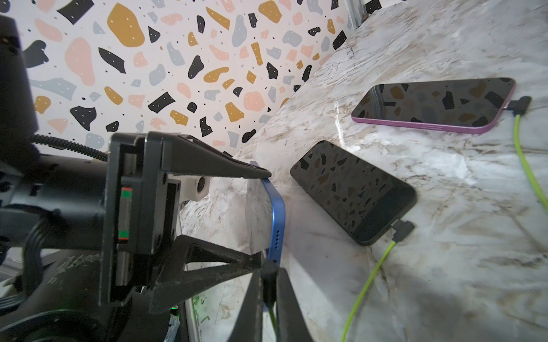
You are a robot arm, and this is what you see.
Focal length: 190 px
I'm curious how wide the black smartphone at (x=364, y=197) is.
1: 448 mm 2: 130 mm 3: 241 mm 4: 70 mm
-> 4
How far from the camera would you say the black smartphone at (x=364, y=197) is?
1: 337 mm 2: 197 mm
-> 2
